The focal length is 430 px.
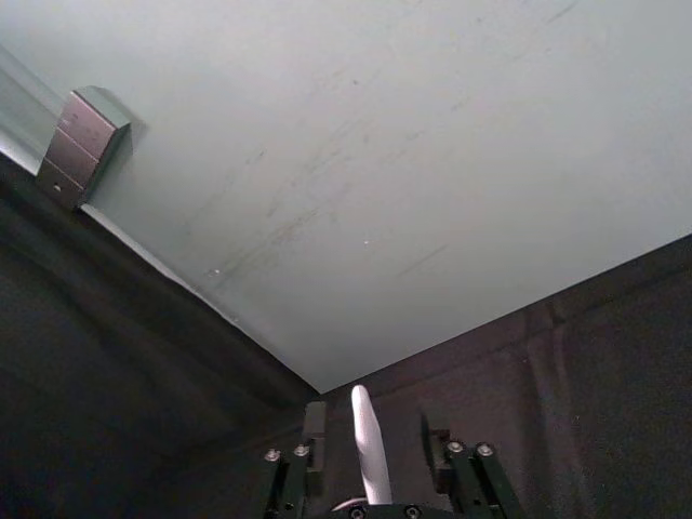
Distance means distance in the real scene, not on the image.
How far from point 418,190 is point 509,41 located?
24.0cm

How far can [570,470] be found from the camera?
0.265 meters

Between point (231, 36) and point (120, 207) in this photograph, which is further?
point (120, 207)

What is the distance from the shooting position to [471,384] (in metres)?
0.379

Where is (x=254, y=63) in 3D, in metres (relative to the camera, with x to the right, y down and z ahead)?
(-0.134, -0.292, 0.628)

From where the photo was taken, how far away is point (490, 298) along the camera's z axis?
77.5 centimetres

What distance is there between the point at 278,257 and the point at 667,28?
66.9cm

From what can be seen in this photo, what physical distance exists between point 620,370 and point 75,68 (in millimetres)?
851

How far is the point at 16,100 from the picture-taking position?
76.1 centimetres

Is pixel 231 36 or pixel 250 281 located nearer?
pixel 231 36

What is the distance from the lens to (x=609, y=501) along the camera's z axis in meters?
0.238

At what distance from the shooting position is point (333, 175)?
0.705 meters

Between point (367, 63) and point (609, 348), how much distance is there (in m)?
0.470

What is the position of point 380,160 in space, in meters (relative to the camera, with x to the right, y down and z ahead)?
(0.055, -0.156, 0.668)

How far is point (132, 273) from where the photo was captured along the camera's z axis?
0.897 metres

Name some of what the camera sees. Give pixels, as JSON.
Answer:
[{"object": "handle", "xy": [370, 438]}]

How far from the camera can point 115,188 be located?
84.1 centimetres
